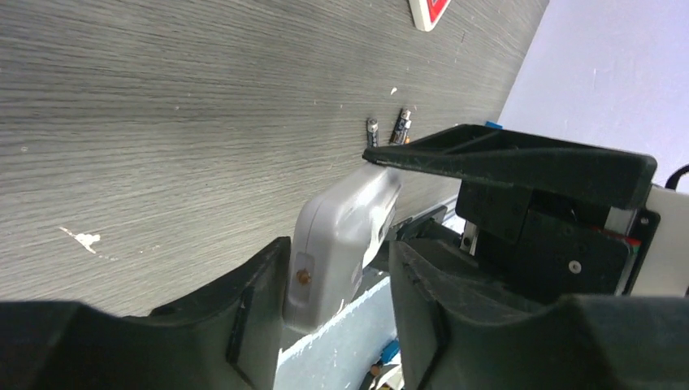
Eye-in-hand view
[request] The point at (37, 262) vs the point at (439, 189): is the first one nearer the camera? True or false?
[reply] true
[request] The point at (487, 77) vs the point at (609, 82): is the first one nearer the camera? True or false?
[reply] true
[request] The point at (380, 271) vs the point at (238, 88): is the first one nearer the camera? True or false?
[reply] false
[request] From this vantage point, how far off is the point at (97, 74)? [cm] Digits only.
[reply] 14.6
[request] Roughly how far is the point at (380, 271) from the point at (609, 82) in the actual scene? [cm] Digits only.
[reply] 57.9
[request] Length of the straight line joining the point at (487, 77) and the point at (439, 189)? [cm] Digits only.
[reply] 20.4
